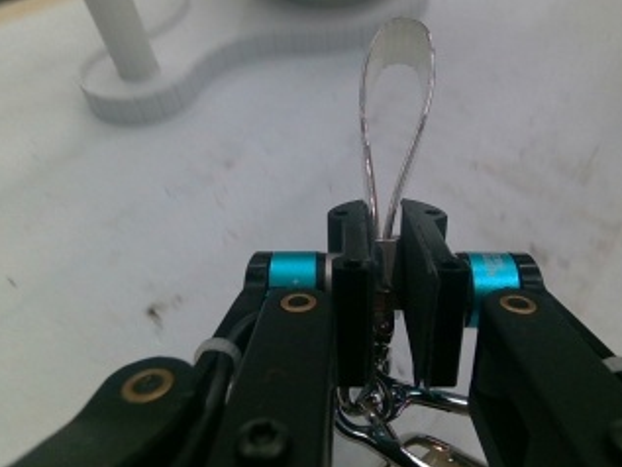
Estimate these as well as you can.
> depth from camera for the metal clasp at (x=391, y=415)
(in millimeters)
It's 107 millimeters away.
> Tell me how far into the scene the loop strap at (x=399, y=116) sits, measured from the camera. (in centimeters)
Estimated at 21.4 centimeters.
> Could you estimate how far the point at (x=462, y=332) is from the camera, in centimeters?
That's 8.1 centimeters.
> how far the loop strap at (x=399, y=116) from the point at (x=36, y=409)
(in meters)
I get 0.188 meters.
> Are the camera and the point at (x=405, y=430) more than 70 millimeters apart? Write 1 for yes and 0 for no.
1
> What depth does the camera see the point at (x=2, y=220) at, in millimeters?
Its depth is about 187 millimeters.
